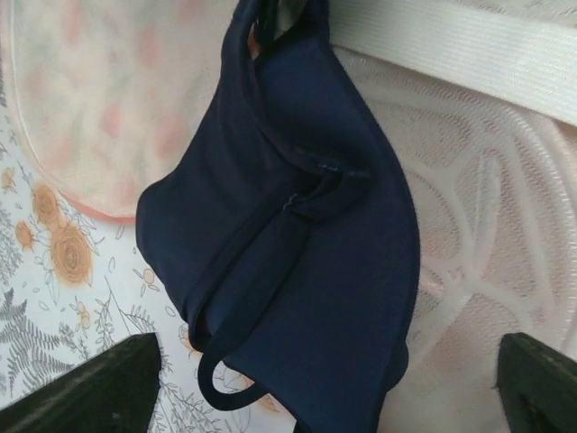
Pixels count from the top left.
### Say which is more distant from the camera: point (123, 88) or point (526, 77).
point (123, 88)

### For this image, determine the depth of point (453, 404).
157 millimeters

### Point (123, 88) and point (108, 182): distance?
58 millimeters

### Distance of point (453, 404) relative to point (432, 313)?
47 millimeters

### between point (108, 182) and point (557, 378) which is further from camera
point (108, 182)

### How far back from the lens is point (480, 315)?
134 millimeters

